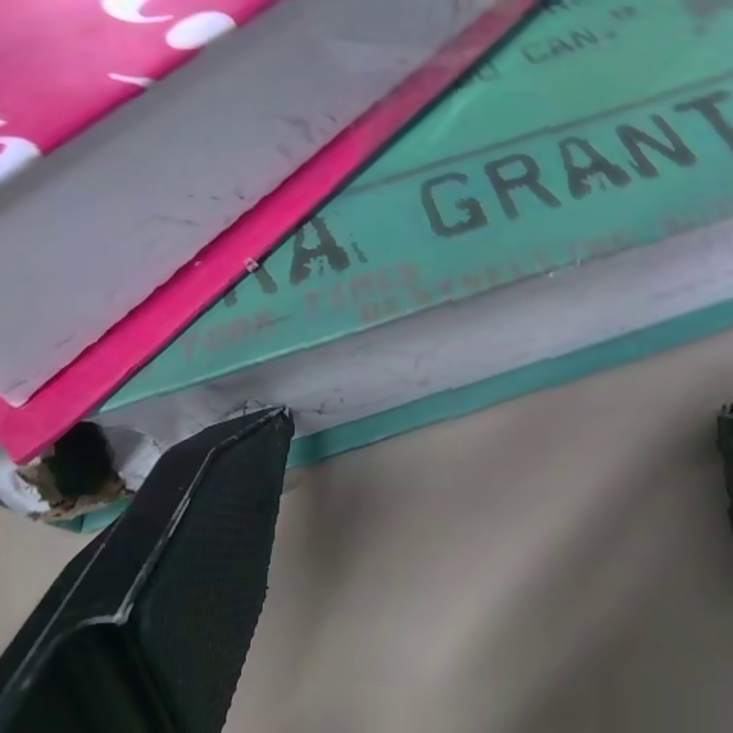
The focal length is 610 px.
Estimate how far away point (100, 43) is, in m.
0.077
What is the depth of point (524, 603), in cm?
9.5
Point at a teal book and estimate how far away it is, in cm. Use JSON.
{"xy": [657, 174], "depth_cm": 9.8}
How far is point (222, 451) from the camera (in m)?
0.079
